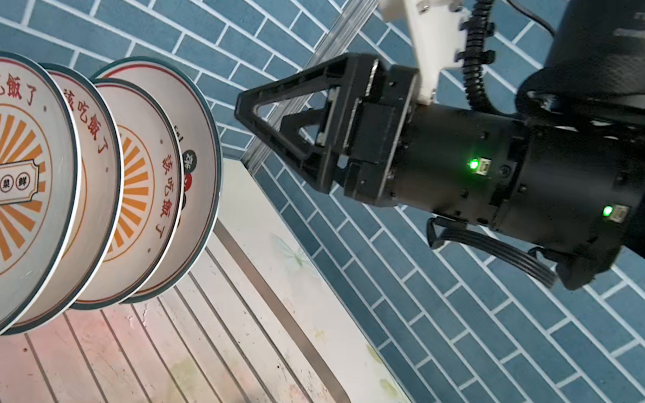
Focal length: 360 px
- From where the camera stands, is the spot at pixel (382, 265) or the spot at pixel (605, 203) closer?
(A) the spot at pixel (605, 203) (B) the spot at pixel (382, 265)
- (A)
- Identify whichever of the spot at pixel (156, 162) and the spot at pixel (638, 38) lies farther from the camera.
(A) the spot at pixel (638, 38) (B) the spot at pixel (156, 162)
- (B)
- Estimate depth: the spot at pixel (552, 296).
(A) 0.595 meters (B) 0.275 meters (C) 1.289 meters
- (A)
